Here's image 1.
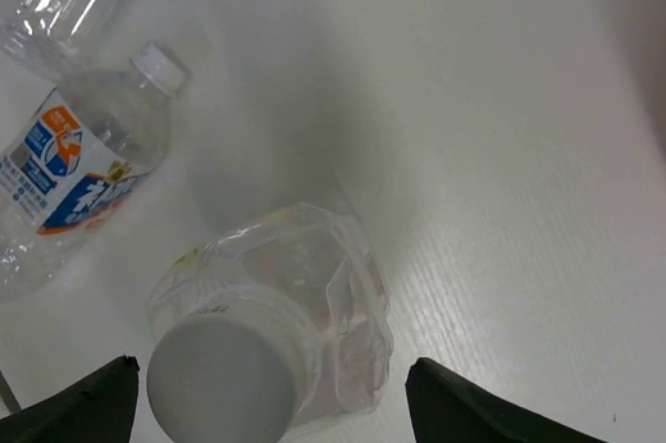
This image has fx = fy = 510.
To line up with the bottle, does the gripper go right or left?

Left.

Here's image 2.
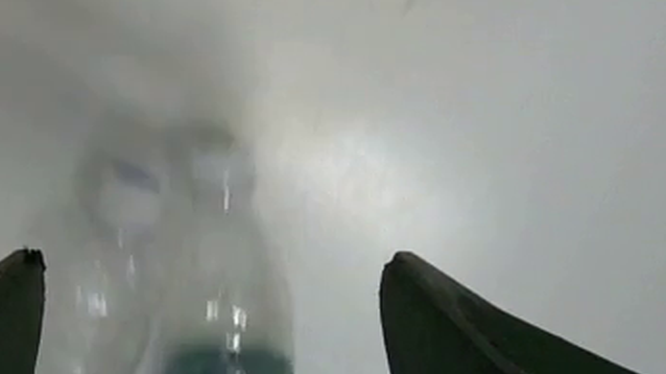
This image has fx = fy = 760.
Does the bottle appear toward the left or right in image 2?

Left.

